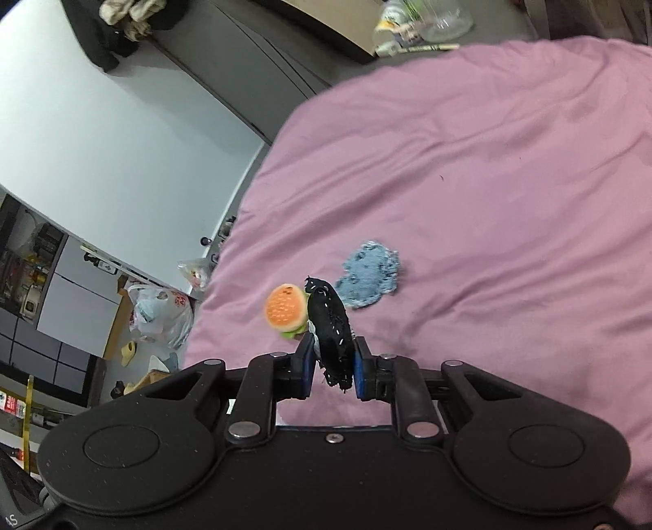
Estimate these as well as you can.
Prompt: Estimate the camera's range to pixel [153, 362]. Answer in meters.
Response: 1.323 m

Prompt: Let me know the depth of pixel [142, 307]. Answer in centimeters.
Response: 109.1 cm

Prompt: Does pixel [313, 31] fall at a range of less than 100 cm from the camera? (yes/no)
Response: yes

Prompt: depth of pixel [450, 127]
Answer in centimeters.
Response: 28.0 cm

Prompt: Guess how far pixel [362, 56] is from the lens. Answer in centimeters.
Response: 52.5 cm

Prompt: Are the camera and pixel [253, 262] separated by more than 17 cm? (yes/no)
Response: yes

